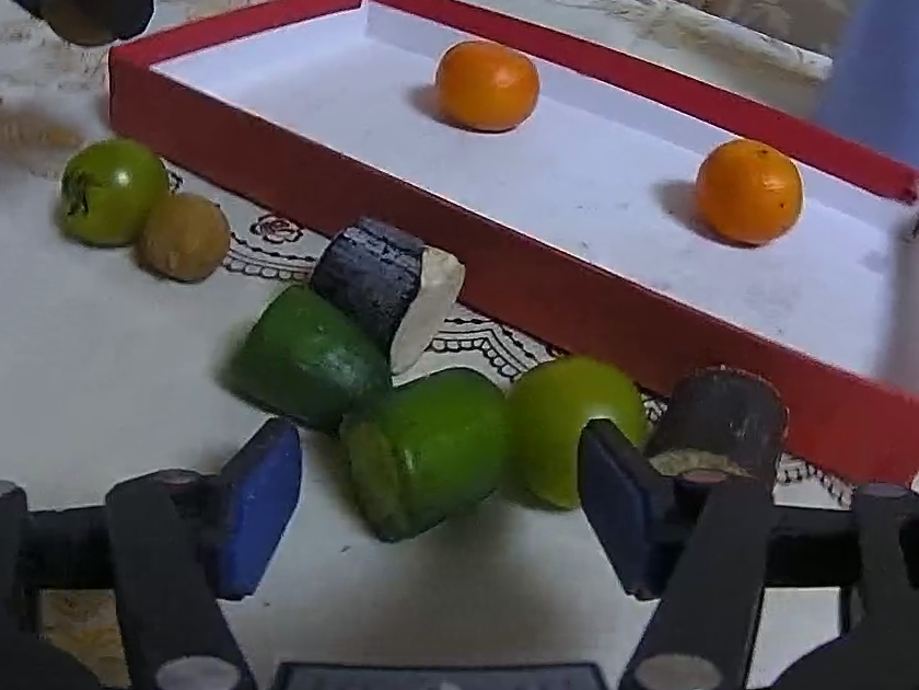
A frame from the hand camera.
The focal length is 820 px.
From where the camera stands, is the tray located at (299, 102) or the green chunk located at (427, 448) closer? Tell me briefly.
The green chunk is in front.
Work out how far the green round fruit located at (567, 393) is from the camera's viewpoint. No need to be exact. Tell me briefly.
It's about 18 cm away.
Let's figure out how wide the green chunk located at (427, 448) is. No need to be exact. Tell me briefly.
4 cm or so.
